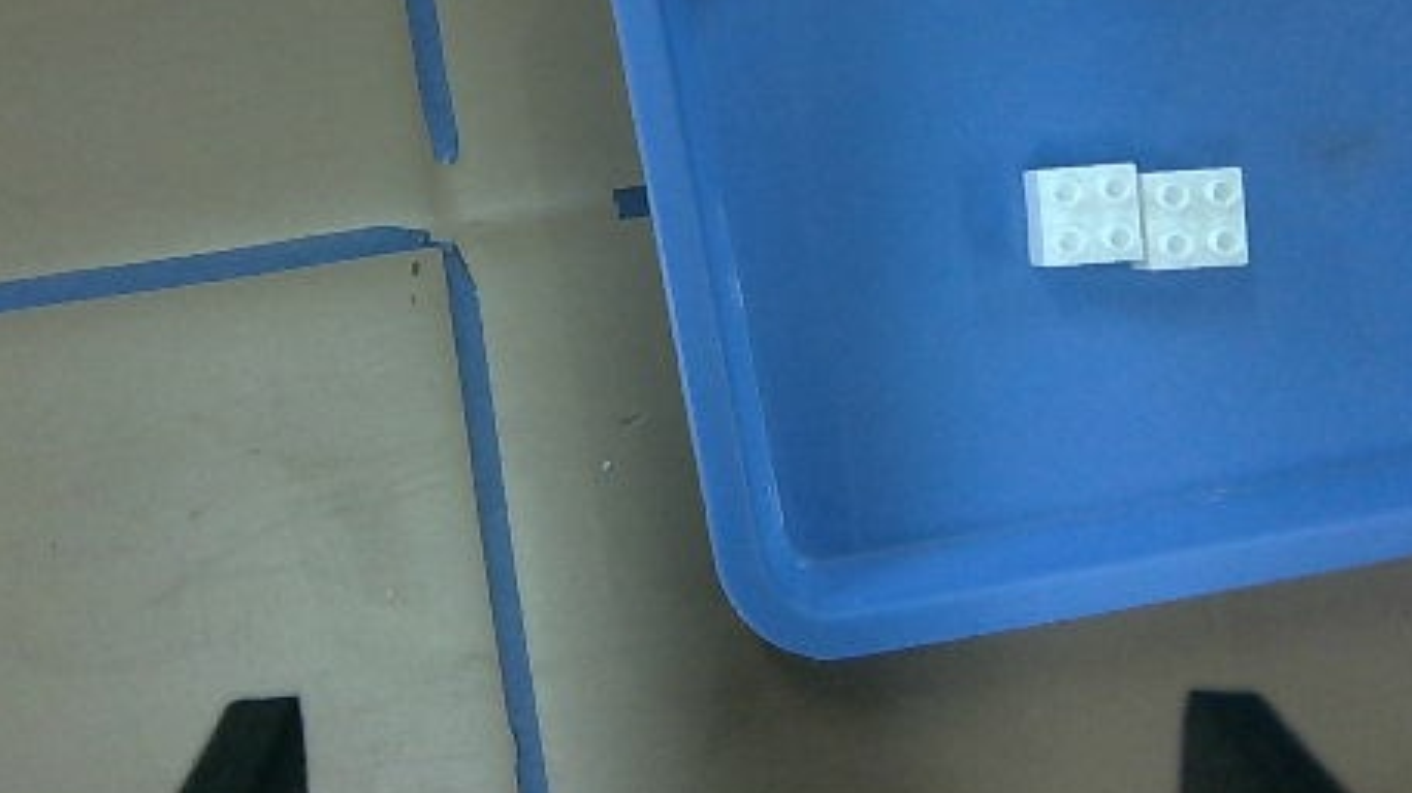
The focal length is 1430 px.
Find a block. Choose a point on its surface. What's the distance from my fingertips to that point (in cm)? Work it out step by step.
Where the fingertips would meet: at (750, 708), depth ≈ 16.0 cm
Block: at (1082, 212), depth ≈ 46.9 cm
Forward = object depth − fingertip depth = 46.9 − 16.0 = 30.9 cm
Right of the fingertips ≈ 13.1 cm
Down from the fingertips ≈ -5.0 cm
Distance = √(forward² + right² + down²) = √(30.9² + 13.1² + (-5.0)²) = 33.9 cm
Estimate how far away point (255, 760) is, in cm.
12.9
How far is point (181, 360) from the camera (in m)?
0.493
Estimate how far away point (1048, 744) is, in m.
0.485
